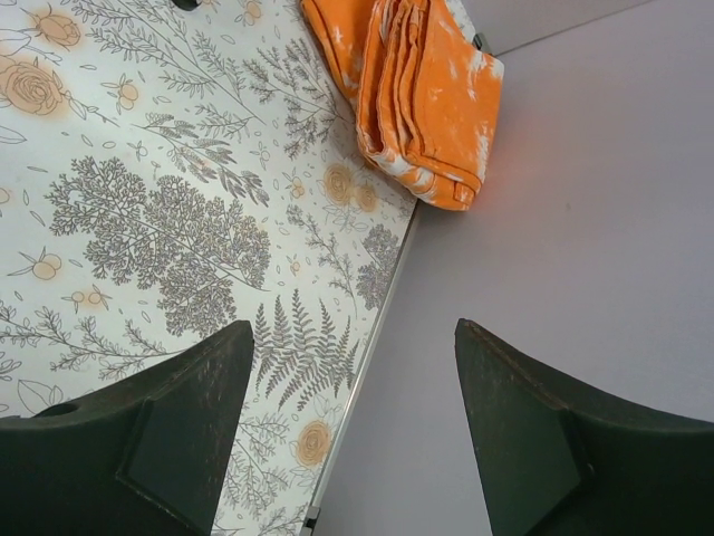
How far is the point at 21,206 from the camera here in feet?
0.77

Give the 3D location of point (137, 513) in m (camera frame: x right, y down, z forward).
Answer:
(-0.037, 0.041, 0.073)

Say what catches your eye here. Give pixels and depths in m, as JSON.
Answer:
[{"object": "wall", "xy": [580, 225], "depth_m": 0.429}, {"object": "orange cloth", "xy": [430, 101], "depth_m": 0.413}]

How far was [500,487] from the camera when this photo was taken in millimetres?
103

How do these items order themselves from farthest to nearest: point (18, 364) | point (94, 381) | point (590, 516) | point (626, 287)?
point (626, 287), point (94, 381), point (18, 364), point (590, 516)

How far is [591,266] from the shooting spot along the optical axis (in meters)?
0.40

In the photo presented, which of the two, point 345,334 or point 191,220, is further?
point 345,334

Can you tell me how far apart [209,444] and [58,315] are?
0.20 meters

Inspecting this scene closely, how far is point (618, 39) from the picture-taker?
524mm

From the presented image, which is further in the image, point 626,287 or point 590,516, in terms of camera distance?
point 626,287

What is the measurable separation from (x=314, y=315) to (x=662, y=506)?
348mm

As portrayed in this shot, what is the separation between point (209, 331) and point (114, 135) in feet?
0.47

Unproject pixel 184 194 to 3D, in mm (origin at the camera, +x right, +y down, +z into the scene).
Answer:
(-119, -54, 302)

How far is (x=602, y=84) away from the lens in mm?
503

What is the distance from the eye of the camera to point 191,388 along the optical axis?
0.311 ft

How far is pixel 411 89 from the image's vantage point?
40.1 centimetres

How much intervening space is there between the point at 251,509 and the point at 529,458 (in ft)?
1.06

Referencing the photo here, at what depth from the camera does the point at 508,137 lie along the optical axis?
0.55 m
